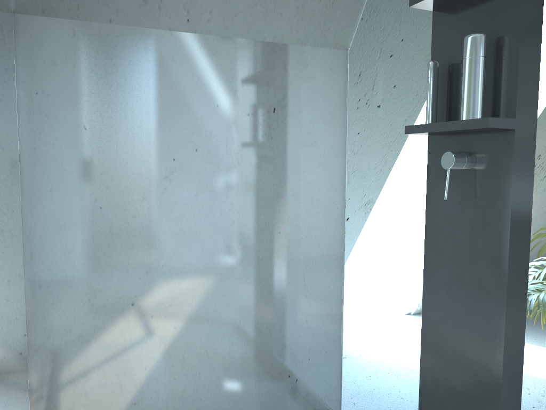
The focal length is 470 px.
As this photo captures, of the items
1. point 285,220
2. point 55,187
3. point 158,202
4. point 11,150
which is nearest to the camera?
point 11,150

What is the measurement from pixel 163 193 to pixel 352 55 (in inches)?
30.3

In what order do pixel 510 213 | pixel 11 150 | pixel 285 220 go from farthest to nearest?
1. pixel 285 220
2. pixel 11 150
3. pixel 510 213

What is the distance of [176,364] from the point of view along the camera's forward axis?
1466 mm

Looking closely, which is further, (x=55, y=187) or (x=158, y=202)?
(x=158, y=202)

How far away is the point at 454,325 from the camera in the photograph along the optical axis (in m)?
1.10

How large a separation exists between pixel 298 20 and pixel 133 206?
76cm

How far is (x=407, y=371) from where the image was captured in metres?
1.36

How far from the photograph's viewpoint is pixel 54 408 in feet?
4.39

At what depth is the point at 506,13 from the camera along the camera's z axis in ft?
3.10

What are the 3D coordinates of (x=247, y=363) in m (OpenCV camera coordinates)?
(-0.08, 0.52, 1.56)

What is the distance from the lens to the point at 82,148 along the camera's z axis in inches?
51.6

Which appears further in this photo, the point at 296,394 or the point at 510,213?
the point at 296,394

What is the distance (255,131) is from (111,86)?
44 centimetres

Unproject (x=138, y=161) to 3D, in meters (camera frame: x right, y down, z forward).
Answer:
(-0.39, -0.13, 1.37)

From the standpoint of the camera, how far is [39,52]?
1.25 meters

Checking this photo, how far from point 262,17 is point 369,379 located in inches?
46.9

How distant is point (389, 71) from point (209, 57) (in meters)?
0.54

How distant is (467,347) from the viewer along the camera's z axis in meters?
1.06

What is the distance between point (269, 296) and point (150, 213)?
480mm

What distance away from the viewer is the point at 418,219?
4.25 ft

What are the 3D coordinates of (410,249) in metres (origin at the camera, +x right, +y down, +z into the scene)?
(0.39, 0.13, 1.33)

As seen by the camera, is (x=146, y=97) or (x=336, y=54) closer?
(x=146, y=97)
